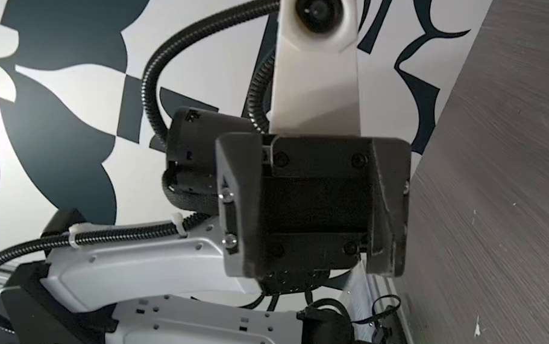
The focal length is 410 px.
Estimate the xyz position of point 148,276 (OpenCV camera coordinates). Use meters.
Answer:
(-0.104, 0.086, 0.378)

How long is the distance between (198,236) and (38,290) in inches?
5.61

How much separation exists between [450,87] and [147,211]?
565 millimetres

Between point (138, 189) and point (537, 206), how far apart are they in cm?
63.3

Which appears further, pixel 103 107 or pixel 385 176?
pixel 103 107

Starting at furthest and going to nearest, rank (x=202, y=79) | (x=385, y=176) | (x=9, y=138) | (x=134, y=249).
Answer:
1. (x=9, y=138)
2. (x=202, y=79)
3. (x=134, y=249)
4. (x=385, y=176)

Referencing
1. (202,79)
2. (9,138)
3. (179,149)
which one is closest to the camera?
(179,149)

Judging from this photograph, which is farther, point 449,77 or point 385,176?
point 449,77

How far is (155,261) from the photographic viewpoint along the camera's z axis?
14.56 inches

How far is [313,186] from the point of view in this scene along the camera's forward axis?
217mm

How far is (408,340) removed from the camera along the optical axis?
49.8 centimetres

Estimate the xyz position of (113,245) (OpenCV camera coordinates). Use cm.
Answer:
(-13.6, 6.3, 39.7)

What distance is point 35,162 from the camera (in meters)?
0.758

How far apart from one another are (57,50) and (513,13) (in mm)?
632

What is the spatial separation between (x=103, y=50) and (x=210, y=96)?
0.151 metres

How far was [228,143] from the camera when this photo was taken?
194 millimetres

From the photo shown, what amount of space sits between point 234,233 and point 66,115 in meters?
0.606

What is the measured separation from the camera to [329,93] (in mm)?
208

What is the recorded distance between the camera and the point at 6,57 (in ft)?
2.296

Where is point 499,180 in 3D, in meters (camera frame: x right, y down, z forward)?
(0.247, 0.007, 0.408)

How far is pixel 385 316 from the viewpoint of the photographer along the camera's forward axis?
1.836ft

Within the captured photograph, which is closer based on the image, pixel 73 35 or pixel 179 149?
pixel 179 149

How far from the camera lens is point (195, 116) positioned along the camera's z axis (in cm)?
30.2
